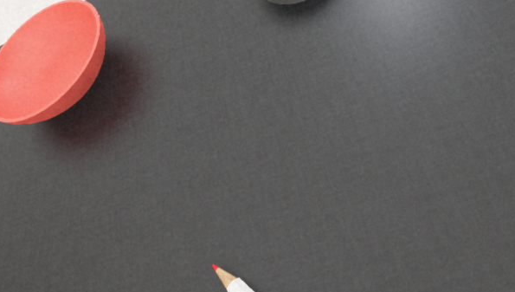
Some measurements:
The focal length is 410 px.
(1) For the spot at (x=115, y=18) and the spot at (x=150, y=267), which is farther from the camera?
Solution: the spot at (x=115, y=18)
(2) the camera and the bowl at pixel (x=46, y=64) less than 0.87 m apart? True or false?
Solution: true
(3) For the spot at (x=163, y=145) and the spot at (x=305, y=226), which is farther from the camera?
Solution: the spot at (x=163, y=145)
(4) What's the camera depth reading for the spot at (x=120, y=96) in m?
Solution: 0.311 m
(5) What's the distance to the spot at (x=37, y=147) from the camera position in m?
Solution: 0.322 m
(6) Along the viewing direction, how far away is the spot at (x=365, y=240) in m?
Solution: 0.201 m
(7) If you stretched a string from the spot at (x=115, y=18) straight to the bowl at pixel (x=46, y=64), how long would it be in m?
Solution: 0.073 m
